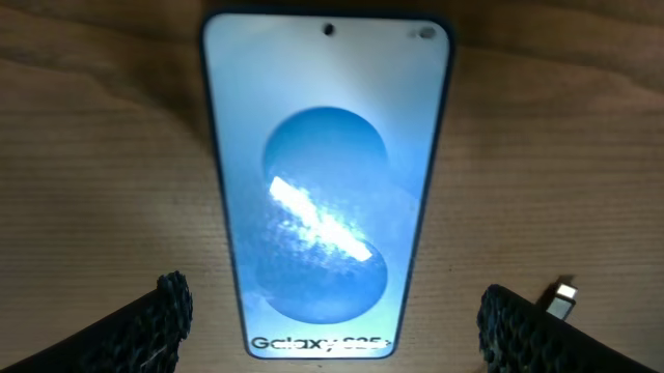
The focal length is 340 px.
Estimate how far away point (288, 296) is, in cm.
14.5
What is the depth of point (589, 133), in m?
0.12
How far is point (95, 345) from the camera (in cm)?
6.2
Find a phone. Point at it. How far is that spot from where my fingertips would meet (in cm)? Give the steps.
Where the fingertips would meet: pixel (330, 306), depth ≈ 9.5 cm
Phone: pixel (326, 79), depth ≈ 10.1 cm
Ahead = object depth - fingertip depth = 10.1 - 9.5 = 0.6 cm
Right of the fingertips ≈ -0.1 cm
Down from the fingertips ≈ -6.6 cm
Total distance = sqrt(ahead^2 + right^2 + down^2) = sqrt(0.6^2 + (-0.1)^2 + (-6.6)^2) = 6.6 cm
